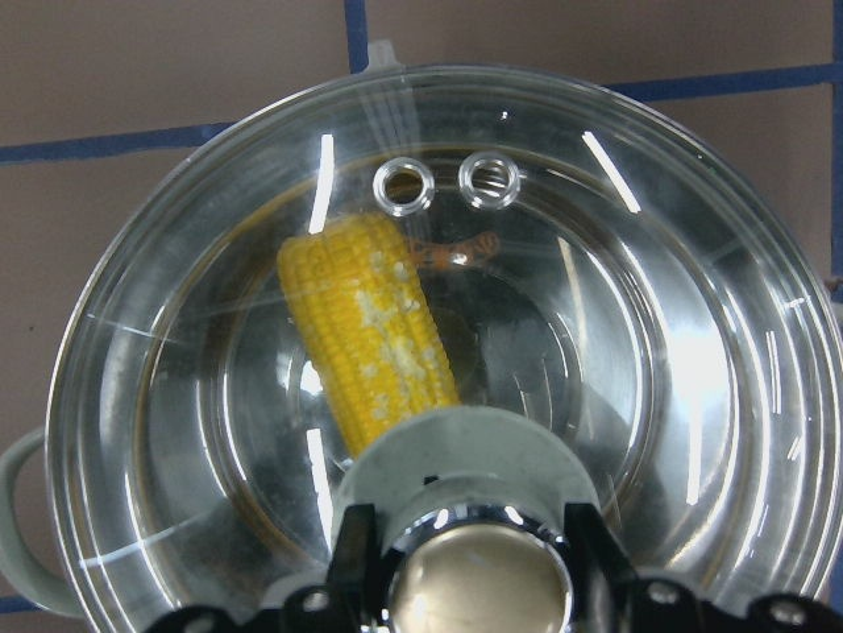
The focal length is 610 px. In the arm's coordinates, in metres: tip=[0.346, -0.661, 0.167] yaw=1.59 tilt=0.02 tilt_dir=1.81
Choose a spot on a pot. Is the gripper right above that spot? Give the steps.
Pot: pixel (619, 296)
Going straight down, the gripper lands at: (470, 541)
Gap right in the picture: about 0.068 m
Gap up in the picture: about 0.058 m
Picture right, in the arm's axes = (cos(yaw), sin(yaw)) = (cos(1.59), sin(1.59)) = (-0.019, 1.000)
Picture up, in the arm's axes = (-sin(yaw), cos(yaw)) = (-1.000, -0.019)
Move = gap right * picture right + gap up * picture up = 0.068 * (-0.019, 1.000) + 0.058 * (-1.000, -0.019) = (-0.059, 0.067) m
Goal = tip + move = (0.346, -0.661) + (-0.059, 0.067) = (0.287, -0.594) m
Length of the move = sqrt((-0.059)^2 + 0.067^2) = 0.089 m
Lined up (within 0.02 m)? 0.089 >= 0.02, so no
